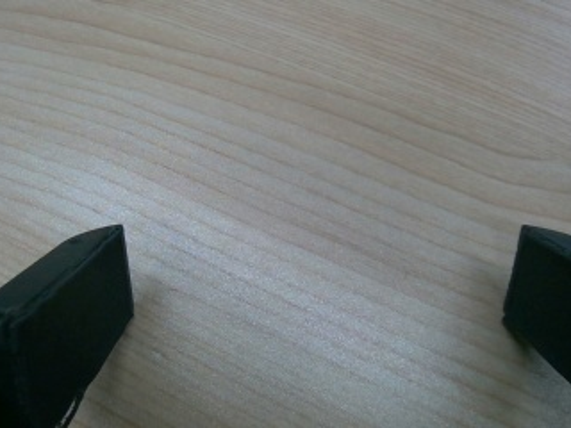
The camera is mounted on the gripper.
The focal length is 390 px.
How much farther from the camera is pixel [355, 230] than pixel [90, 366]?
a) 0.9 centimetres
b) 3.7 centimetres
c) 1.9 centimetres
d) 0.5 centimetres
b
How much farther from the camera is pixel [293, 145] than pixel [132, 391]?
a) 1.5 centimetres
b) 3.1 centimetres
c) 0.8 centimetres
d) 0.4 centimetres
b
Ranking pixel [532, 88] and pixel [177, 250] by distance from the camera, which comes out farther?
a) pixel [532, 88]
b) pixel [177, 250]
a
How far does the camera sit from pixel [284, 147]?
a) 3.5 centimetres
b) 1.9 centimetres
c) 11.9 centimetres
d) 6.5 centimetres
c
